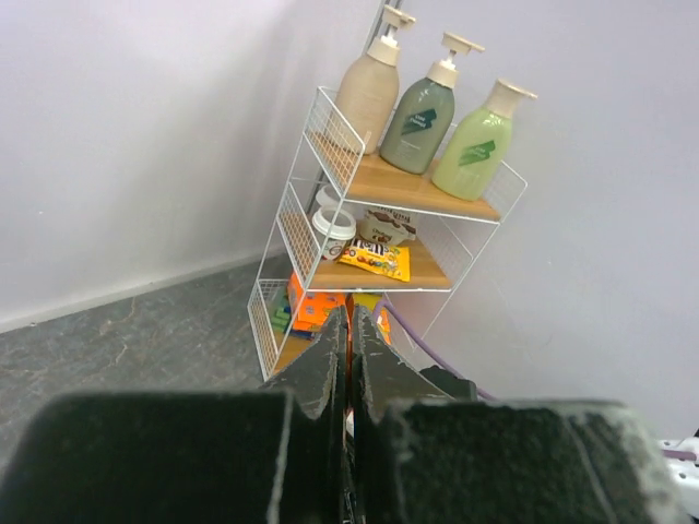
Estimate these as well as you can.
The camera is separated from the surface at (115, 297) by 0.803 metres.
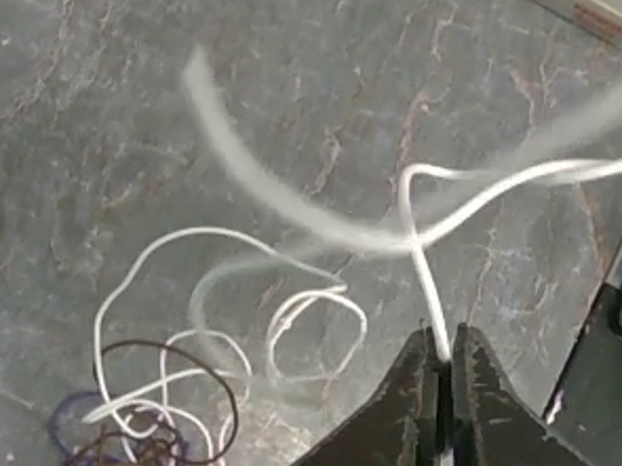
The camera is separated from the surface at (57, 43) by 0.443 metres.
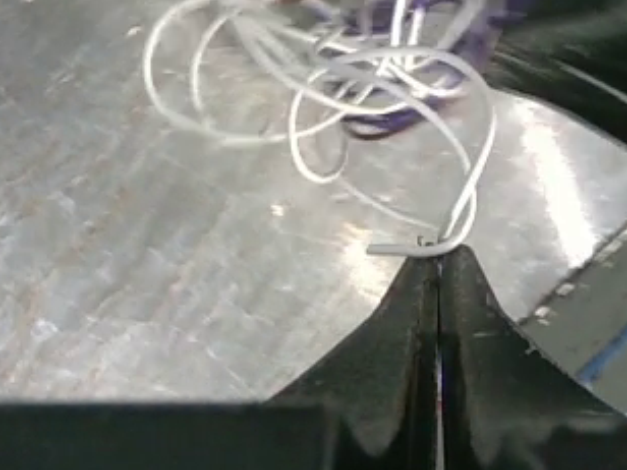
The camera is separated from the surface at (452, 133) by 0.280 metres.
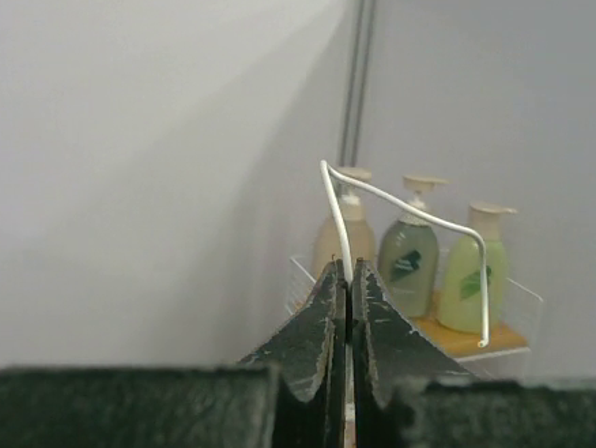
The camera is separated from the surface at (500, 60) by 0.776 metres.
